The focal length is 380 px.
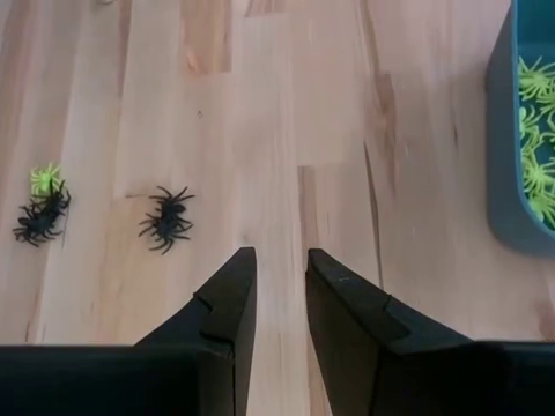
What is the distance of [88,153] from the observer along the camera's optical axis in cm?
27.0

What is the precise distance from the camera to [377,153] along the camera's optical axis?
24.3 centimetres

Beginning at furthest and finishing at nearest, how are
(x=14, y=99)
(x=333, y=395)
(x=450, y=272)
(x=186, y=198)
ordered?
(x=14, y=99) → (x=186, y=198) → (x=450, y=272) → (x=333, y=395)

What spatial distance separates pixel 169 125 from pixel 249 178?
0.245 ft

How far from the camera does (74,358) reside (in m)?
0.03

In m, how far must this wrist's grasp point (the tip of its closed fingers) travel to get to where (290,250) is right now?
0.12

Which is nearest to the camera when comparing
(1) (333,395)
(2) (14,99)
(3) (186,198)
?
(1) (333,395)

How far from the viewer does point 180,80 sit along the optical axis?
10.95 inches

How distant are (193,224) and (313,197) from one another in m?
0.08

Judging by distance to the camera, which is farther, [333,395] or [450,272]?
[450,272]

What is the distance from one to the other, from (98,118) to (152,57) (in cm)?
6.4

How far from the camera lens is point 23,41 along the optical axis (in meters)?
0.31

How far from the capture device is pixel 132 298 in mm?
235

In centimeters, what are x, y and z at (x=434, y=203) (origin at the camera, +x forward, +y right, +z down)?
(23.0, 9.3, -0.2)

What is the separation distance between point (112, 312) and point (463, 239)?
21.7 centimetres

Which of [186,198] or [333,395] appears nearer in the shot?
[333,395]

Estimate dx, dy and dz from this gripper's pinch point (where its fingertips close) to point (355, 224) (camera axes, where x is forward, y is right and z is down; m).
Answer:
(0.122, 0.044, -0.007)

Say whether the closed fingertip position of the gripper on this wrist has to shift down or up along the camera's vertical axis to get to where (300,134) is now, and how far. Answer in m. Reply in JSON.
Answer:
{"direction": "up", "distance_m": 0.067}

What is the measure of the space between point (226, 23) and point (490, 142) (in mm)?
204

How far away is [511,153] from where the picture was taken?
179mm

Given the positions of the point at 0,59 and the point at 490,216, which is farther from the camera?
the point at 0,59

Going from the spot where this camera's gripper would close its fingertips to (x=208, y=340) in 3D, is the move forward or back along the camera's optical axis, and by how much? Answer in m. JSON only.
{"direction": "back", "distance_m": 0.051}

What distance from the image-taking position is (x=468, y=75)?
25.0 cm

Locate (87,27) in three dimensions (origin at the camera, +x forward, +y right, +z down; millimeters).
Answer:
(306, -162, -154)

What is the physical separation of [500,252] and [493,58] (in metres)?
0.11

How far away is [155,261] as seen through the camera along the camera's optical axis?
240 millimetres

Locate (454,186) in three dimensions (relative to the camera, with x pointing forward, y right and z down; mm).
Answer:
(231, 106, -13)
